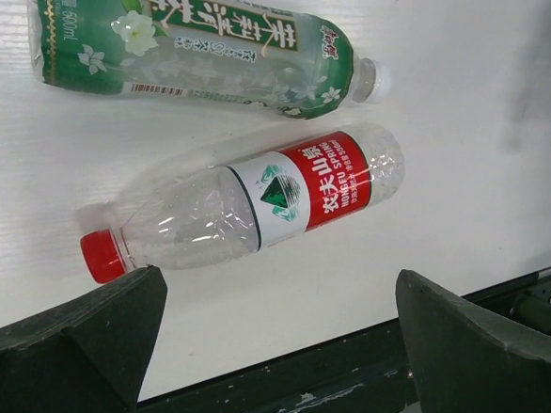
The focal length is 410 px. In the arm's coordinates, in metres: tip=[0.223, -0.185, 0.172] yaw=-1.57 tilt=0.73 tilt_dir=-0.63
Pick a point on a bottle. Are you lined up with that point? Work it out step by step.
Bottle: at (248, 202)
Where the gripper would land if lowered straight down: (196, 203)
Offset right in the picture ≈ 0.030 m
Offset up in the picture ≈ -0.001 m
Picture right, in the arm's axes = (cos(yaw), sin(yaw)) = (cos(-1.57), sin(-1.57)) = (0.001, -1.000)
Picture up, in the arm's axes = (-sin(yaw), cos(yaw)) = (1.000, 0.001)
Move = offset right × picture right + offset up × picture up = 0.030 × (0.001, -1.000) + (-0.001) × (1.000, 0.001) = (-0.001, -0.030) m
New position = tip + move = (0.223, -0.185) + (-0.001, -0.030) = (0.222, -0.215) m
Distance to move = √((-0.001)² + (-0.030)²) = 0.030 m
Lined up (within 0.02 m)? 0.030 ≥ 0.02, so no
